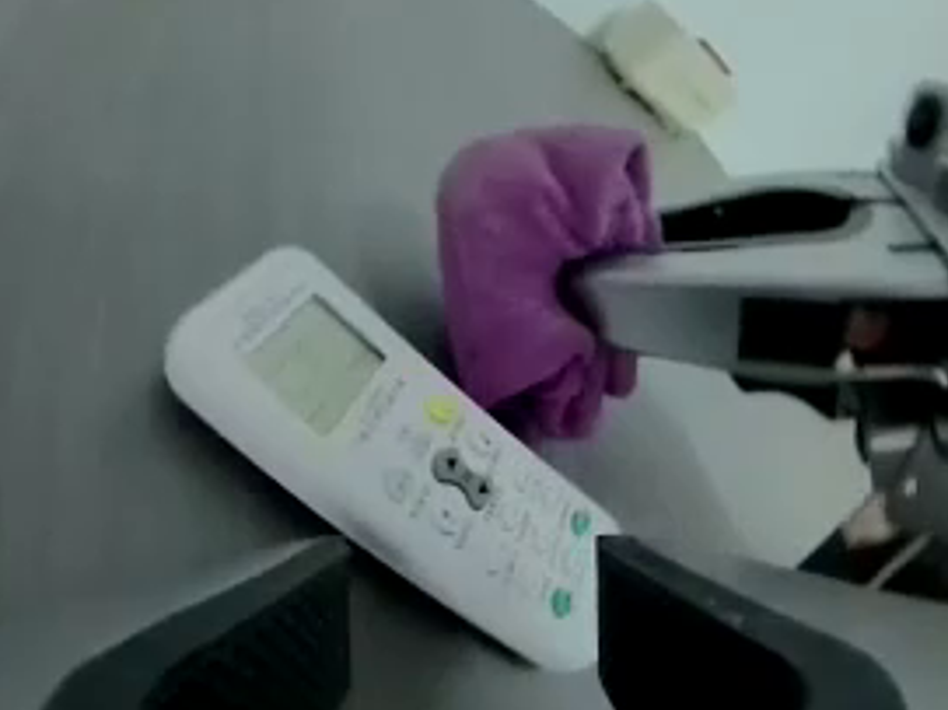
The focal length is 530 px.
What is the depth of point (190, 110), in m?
0.165
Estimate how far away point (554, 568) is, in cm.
12.7
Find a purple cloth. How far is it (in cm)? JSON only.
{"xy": [533, 208], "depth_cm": 14.0}
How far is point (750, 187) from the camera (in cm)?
16.1
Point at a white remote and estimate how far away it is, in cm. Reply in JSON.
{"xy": [285, 355], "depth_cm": 11.6}
